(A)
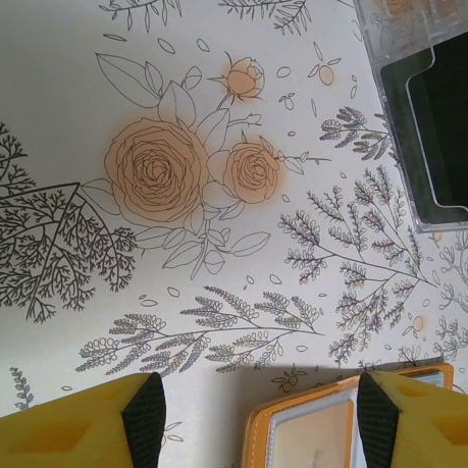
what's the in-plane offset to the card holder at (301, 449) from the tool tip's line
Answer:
19mm right; 87mm down
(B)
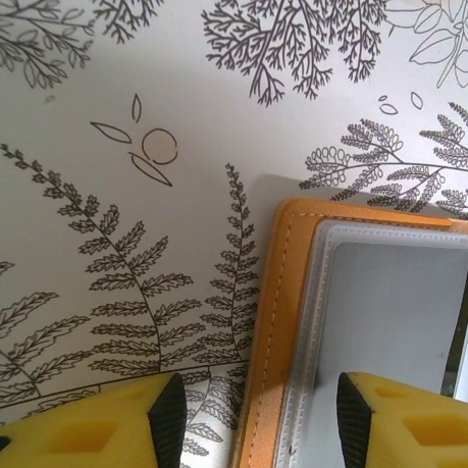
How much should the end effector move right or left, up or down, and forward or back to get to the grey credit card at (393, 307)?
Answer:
35mm right; 11mm up; 19mm forward
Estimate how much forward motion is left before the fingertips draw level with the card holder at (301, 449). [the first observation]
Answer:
50mm
